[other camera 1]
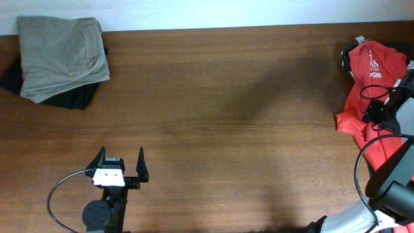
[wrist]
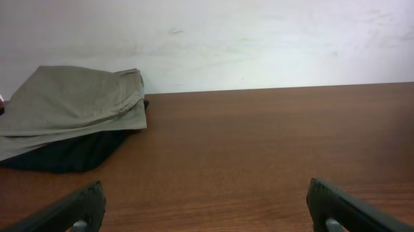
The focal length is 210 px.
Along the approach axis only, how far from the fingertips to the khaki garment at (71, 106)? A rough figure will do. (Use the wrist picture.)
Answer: 33 centimeters.
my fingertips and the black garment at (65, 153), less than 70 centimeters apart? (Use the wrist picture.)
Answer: Yes.
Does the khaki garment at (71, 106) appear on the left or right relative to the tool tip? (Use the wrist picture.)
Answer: Left.
